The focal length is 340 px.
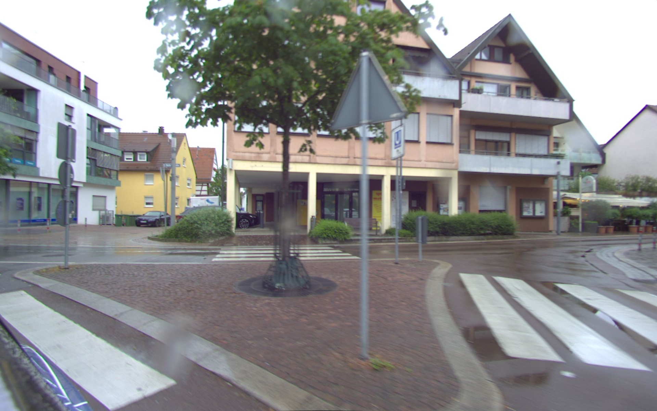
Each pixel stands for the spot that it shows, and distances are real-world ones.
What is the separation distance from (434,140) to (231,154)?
10737 millimetres

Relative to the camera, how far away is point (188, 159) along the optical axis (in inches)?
1924

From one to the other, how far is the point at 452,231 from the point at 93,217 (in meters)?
30.4

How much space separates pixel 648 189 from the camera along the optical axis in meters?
29.0

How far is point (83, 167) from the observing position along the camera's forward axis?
28453mm

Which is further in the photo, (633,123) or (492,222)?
(633,123)

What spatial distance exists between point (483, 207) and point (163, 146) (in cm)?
3986

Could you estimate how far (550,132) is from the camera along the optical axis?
76.9 feet

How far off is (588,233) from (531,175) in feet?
21.6

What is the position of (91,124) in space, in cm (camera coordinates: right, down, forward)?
(-2029, -681, 2981)

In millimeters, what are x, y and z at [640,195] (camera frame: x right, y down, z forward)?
(26483, -737, 28540)

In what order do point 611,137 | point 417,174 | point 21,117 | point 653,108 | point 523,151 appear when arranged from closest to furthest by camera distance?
point 417,174
point 523,151
point 21,117
point 653,108
point 611,137

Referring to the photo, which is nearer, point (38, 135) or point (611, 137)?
point (38, 135)

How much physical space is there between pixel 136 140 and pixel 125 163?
4.69 m

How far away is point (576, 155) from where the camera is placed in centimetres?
3474

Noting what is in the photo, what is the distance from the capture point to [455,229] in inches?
686

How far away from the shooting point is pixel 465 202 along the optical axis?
21.9m

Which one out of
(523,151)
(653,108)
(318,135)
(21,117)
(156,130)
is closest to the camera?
(318,135)

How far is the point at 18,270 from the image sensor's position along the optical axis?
738 cm

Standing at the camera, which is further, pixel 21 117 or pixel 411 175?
pixel 21 117

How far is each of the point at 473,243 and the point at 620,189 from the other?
21707mm

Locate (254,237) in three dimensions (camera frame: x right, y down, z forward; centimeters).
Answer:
(-320, 148, 1577)

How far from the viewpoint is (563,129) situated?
120ft
